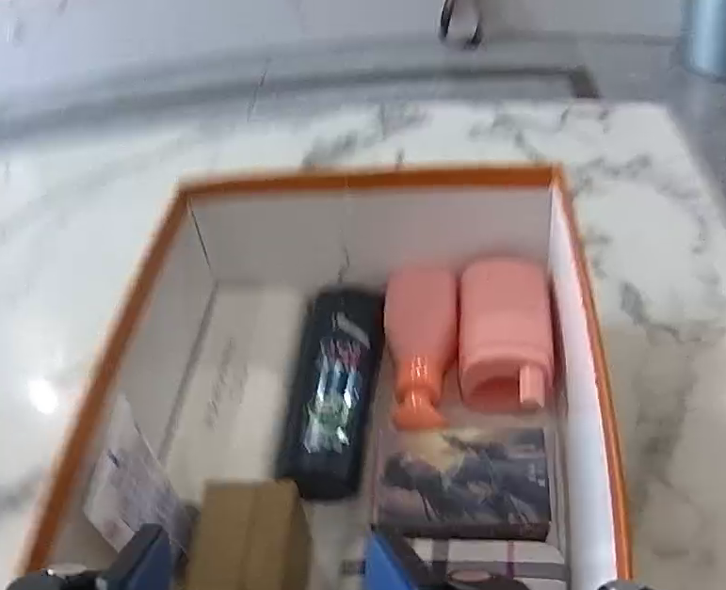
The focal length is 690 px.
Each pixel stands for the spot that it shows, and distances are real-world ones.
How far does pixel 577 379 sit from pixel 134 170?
1.589ft

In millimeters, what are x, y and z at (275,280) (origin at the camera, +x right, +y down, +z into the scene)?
(-55, -9, 440)

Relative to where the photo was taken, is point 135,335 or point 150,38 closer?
point 135,335

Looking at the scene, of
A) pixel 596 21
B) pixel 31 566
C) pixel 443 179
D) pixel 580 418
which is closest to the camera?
pixel 31 566

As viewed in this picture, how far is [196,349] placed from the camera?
0.42m

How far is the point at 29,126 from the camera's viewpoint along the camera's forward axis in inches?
69.29

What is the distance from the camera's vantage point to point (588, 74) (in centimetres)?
153.3

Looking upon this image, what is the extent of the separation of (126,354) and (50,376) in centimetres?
16.1

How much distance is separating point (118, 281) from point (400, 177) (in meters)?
0.26

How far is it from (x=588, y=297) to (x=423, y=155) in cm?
32.7

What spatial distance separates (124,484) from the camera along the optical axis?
280 millimetres

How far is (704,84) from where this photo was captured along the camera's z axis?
57.59 inches

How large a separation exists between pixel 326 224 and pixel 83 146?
0.43 metres

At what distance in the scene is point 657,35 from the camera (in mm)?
1628

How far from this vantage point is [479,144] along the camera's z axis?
607 millimetres

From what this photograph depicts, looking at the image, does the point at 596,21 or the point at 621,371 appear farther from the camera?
the point at 596,21

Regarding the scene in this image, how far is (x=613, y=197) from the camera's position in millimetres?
540

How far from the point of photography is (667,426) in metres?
0.38

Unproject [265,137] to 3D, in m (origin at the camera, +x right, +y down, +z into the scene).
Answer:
(-0.091, -0.152, 0.655)

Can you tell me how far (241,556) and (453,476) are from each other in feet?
0.39

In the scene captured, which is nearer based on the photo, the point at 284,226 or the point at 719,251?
the point at 284,226

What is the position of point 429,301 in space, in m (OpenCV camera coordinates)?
(0.040, 0.004, 0.413)

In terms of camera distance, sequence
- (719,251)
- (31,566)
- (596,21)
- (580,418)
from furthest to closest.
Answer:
(596,21) > (719,251) > (580,418) > (31,566)
